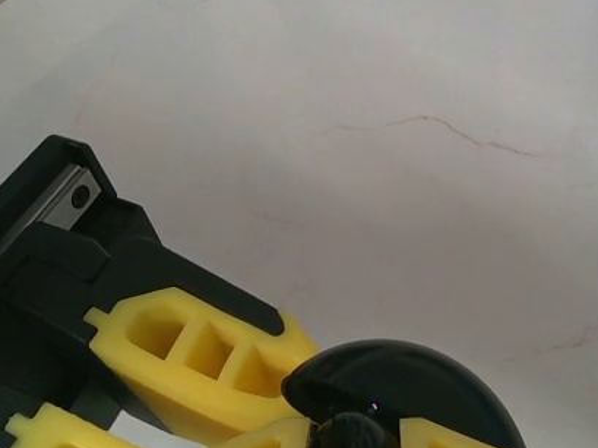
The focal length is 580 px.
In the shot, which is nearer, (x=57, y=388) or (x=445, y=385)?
(x=445, y=385)

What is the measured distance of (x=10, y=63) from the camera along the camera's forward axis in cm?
48.9

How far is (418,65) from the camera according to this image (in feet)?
1.189

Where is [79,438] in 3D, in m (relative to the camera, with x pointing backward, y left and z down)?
(-0.103, 0.039, 0.038)

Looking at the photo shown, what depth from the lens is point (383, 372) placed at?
0.100 m

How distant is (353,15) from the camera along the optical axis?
404mm

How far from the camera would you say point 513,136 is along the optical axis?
1.036 ft

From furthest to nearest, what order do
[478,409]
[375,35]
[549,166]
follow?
1. [375,35]
2. [549,166]
3. [478,409]

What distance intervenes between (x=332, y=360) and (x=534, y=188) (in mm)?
231

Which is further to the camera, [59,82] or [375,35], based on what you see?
[59,82]

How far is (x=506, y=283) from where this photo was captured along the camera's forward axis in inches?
10.83

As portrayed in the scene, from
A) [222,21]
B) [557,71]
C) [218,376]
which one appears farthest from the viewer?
[222,21]

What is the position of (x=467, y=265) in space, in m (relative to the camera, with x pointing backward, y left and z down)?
(-0.286, -0.086, 0.021)

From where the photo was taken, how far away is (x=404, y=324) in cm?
28.0

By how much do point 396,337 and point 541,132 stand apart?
14.2 cm

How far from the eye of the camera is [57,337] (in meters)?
0.119

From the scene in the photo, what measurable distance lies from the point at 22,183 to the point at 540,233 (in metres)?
0.236

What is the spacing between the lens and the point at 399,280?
0.961ft

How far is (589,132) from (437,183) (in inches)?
3.44

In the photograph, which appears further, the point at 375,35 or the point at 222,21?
the point at 222,21

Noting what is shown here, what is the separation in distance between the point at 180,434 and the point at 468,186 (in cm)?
22.1

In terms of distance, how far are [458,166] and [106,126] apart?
248 mm

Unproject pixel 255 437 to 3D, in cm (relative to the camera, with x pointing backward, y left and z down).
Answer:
(-8.2, 0.6, 3.1)
